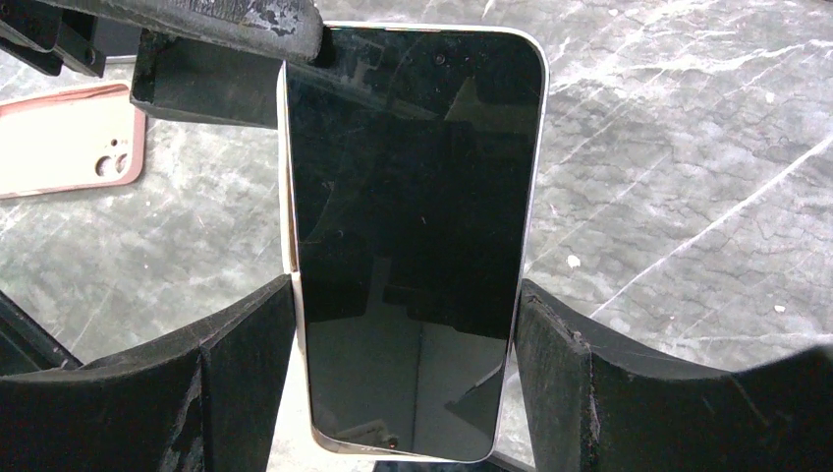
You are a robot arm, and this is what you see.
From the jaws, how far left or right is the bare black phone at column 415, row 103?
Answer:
0.3 cm to the right
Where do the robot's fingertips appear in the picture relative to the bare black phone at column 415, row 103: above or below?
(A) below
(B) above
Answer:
A
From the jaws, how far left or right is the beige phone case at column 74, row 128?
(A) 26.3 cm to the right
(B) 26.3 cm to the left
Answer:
B
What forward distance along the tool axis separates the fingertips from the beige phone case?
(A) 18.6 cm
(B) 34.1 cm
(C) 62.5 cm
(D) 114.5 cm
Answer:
A
